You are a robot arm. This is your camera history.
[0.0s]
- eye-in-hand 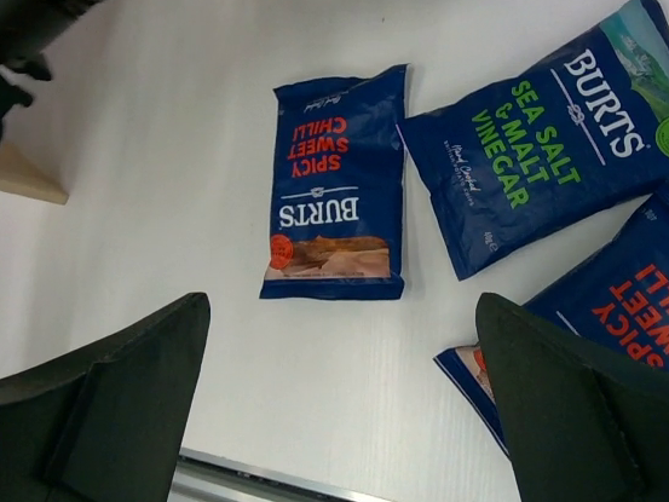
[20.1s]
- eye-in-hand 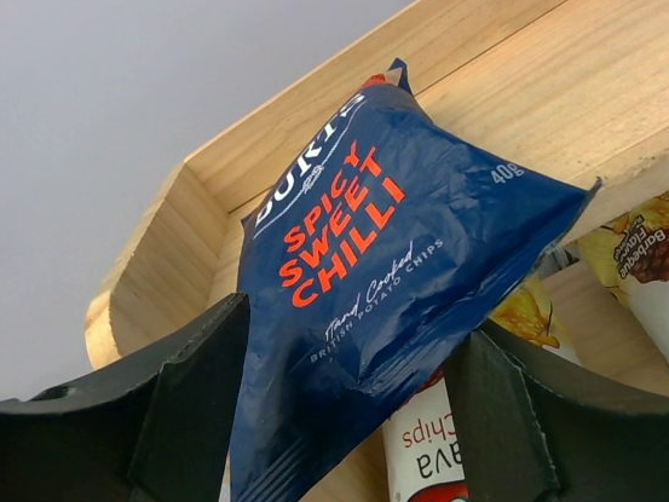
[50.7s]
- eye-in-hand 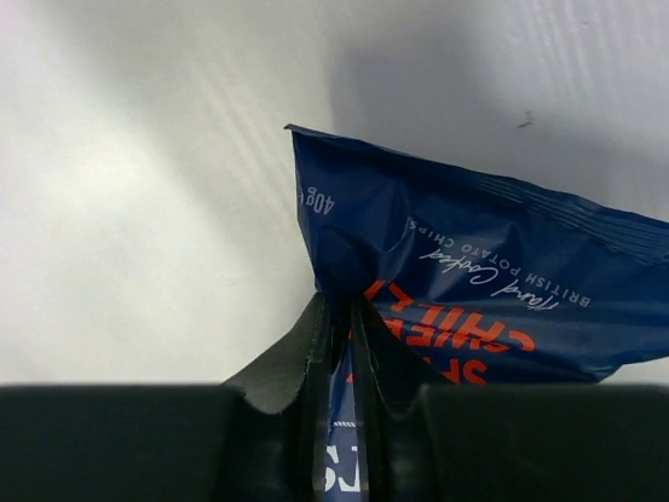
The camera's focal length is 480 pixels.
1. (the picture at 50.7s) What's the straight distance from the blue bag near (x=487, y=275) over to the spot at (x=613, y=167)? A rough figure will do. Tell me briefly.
Roughly 5cm.
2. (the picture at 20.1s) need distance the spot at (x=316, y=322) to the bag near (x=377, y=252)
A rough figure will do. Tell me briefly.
I'd say 3cm.
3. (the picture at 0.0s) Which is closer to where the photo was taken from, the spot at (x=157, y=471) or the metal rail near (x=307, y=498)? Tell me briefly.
It's the spot at (x=157, y=471).
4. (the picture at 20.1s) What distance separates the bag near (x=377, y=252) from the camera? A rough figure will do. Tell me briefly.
Around 14cm.
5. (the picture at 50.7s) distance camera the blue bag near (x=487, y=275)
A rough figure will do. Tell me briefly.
About 15cm from the camera.
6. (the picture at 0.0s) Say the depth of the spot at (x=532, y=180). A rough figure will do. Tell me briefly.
31cm, roughly.
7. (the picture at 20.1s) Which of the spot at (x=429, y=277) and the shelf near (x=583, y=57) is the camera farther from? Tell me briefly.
Farther: the shelf near (x=583, y=57)
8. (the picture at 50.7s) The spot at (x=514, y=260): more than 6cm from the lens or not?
yes
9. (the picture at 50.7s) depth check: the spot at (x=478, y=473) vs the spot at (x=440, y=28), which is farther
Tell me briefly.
My answer is the spot at (x=440, y=28).
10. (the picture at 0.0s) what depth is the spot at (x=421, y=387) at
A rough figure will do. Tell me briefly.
36cm from the camera.
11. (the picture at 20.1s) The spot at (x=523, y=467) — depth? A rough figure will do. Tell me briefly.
Depth: 8cm.
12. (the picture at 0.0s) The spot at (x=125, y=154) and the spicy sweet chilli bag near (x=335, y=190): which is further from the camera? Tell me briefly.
The spot at (x=125, y=154), by depth.
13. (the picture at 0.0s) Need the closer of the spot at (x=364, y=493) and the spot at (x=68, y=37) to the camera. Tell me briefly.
Going with the spot at (x=364, y=493).
